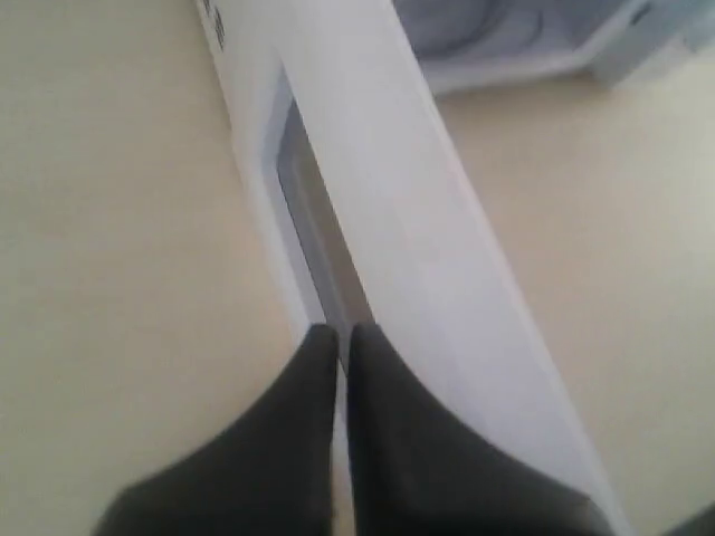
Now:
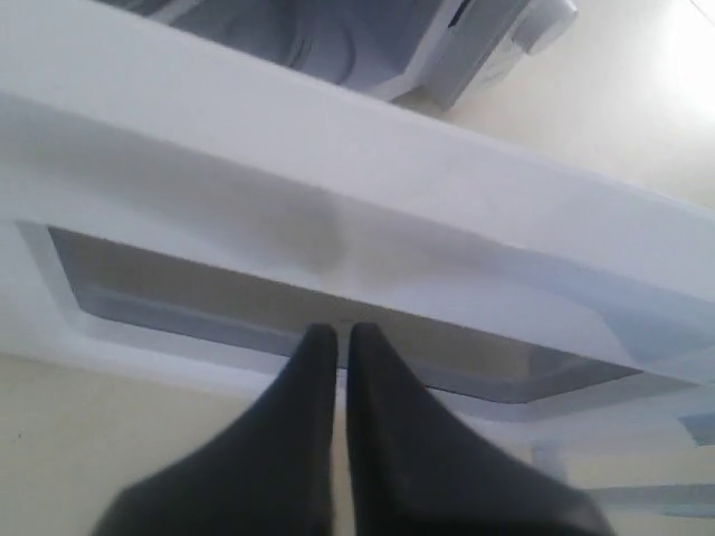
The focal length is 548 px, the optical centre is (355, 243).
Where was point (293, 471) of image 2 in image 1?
on the gripper
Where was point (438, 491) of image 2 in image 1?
on the gripper
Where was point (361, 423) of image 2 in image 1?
on the gripper
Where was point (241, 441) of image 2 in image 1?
on the gripper
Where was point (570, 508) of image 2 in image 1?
on the gripper
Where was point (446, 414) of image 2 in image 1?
on the gripper
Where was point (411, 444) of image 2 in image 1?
on the gripper
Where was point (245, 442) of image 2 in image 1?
on the gripper
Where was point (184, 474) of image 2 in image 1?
on the gripper
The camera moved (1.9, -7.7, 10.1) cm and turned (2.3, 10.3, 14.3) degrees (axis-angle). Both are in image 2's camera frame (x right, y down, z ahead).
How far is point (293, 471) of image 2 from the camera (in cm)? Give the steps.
Match in image 1: it moves with the camera, so can't triangulate
Depth ≈ 6.3 cm
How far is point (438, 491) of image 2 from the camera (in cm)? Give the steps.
Match in image 1: it moves with the camera, so can't triangulate
Depth ≈ 5.7 cm
